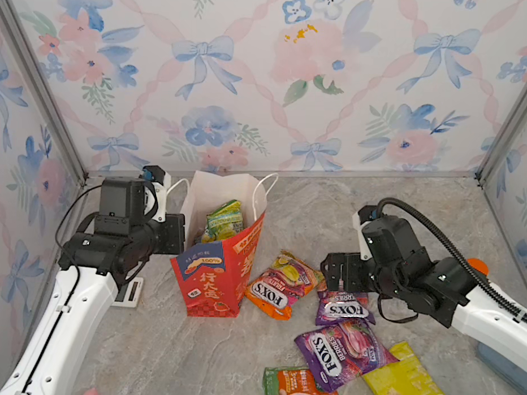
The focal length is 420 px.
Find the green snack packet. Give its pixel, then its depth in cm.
(225, 221), 91.6 cm
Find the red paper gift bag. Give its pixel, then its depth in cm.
(224, 211), 90.9 cm
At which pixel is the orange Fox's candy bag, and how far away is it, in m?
(275, 290), 0.949 m
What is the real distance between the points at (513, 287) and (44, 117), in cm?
122.3
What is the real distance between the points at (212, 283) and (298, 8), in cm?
61.8
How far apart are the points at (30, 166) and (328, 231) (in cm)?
75.7
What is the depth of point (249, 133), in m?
1.16
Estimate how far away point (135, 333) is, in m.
0.93
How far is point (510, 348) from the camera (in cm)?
49.5
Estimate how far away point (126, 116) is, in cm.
111.5
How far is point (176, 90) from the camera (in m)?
1.06
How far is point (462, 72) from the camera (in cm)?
102.5
